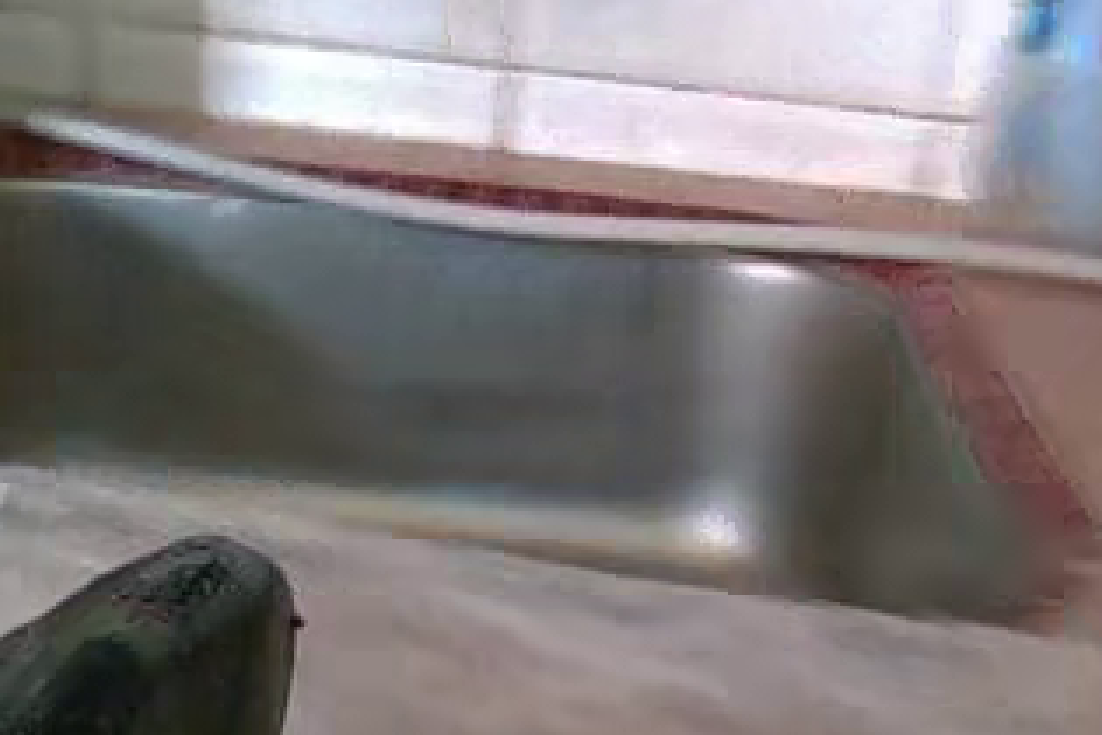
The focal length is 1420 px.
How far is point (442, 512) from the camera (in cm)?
61.1
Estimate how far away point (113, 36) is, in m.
0.62
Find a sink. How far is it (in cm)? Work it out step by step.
Position in the image: (372, 383)
Edges: (288, 491), (329, 207)
Span in pixels = sqrt((329 - 288)**2 + (491 - 207)**2) = 287 px
True span ~ 12.5 cm
Distance from the camera = focal length * true span / span in pixels = 1420 * 12.5 / 287 = 61.8 cm
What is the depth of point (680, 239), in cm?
55.8
